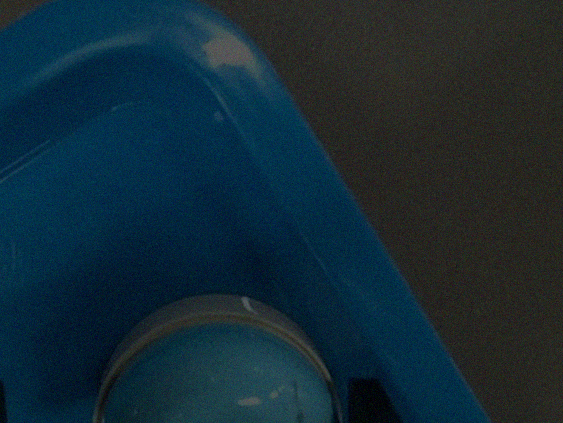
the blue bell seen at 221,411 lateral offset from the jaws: 1cm to the right
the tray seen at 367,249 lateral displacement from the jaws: 4cm to the right
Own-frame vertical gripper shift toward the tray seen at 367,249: up
